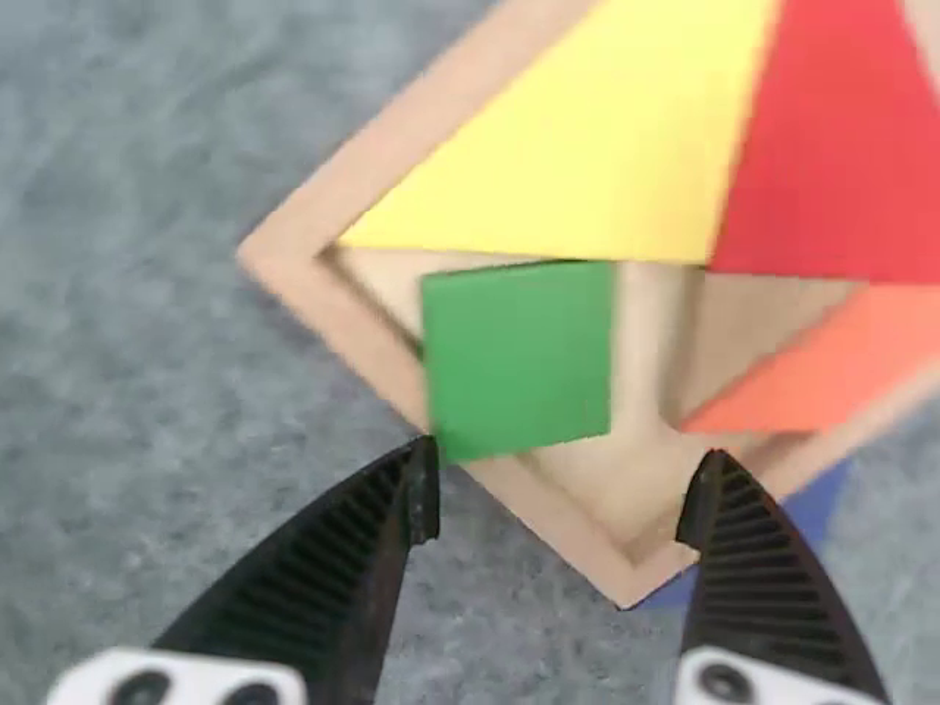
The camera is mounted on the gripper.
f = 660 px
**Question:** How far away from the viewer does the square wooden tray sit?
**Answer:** Looks like 0.124 m.

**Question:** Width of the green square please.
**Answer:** The green square: about 0.037 m.

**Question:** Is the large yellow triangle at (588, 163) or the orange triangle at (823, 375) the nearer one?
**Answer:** That's the large yellow triangle.

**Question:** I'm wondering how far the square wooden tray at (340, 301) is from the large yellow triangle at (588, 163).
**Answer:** I'd say 0.052 m.

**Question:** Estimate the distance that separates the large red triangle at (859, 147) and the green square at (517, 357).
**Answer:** About 0.074 m, straight-line.

